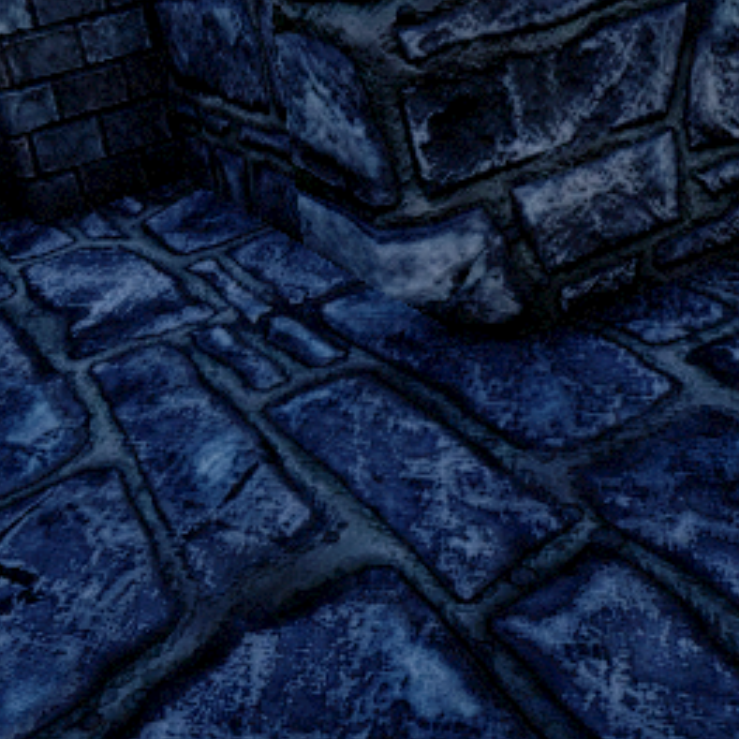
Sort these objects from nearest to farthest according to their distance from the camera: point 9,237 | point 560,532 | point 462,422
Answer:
point 560,532
point 462,422
point 9,237

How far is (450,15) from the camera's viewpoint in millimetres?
1771

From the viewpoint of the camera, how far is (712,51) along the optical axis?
2.18 metres

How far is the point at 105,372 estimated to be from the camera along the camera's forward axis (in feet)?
7.76

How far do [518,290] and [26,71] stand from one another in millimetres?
2212

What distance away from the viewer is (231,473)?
6.30 feet

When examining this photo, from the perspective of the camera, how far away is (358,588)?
160 centimetres

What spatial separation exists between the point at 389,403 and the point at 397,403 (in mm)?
19

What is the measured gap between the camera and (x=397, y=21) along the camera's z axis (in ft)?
5.72

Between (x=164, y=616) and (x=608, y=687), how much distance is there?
2.36ft

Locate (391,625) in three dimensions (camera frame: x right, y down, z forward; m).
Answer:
(0.02, 0.41, 1.52)

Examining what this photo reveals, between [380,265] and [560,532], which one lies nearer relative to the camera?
[560,532]

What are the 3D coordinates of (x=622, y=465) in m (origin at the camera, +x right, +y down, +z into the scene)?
(0.46, 0.17, 1.82)

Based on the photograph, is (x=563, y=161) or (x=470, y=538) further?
(x=563, y=161)

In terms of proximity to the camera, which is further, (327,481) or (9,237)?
(9,237)

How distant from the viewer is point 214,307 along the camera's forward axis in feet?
8.63

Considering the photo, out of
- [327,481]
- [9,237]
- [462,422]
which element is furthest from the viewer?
[9,237]

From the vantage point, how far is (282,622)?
1.55 meters

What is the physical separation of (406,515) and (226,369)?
76 centimetres

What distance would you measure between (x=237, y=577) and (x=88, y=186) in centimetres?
241

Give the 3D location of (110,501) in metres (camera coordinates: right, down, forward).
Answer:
(-0.56, 0.28, 1.88)

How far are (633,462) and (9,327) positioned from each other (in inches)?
73.4

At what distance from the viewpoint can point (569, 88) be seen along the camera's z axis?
199 cm
